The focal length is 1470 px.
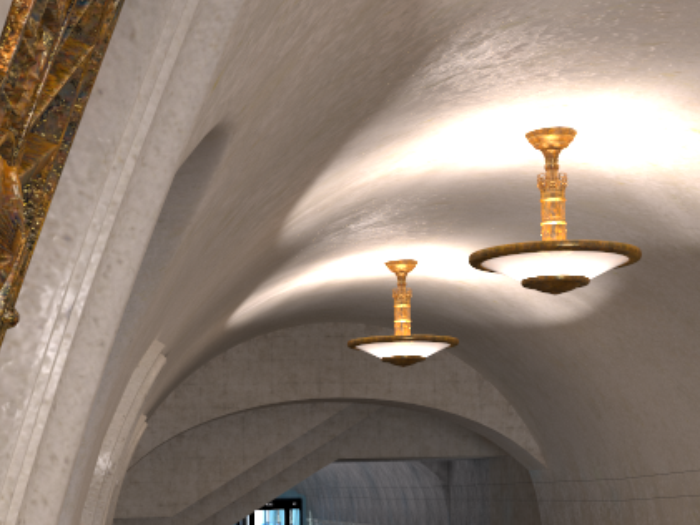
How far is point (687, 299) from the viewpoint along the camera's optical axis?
37.4 ft

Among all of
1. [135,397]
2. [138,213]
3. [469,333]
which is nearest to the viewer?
[138,213]

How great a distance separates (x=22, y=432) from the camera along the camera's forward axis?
1.26 meters

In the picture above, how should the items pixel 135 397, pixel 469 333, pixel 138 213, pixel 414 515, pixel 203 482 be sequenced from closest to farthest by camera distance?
1. pixel 138 213
2. pixel 135 397
3. pixel 469 333
4. pixel 203 482
5. pixel 414 515

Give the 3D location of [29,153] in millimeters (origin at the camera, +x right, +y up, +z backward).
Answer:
(-228, 77, -1076)

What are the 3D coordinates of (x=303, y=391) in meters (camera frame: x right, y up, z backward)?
(-0.56, -1.56, -17.83)

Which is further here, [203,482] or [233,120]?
[203,482]

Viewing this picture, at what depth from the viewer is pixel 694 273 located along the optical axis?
1085cm

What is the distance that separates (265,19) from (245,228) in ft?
13.9

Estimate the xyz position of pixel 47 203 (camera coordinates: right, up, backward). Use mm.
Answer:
(-253, 49, -1264)

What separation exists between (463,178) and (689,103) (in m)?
2.22

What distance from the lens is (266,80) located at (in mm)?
3764

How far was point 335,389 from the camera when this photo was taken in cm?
1790

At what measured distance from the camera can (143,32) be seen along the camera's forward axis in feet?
4.09

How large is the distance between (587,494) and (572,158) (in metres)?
8.33

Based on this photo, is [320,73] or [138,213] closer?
[138,213]

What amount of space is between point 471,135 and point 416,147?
13.9 inches

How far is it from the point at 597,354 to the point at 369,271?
237cm

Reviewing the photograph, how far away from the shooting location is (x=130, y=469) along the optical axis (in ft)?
59.9

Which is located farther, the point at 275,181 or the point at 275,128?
the point at 275,181

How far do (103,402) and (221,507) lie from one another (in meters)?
14.5

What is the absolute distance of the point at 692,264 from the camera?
35.2ft

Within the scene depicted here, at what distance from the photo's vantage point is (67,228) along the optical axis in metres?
1.28
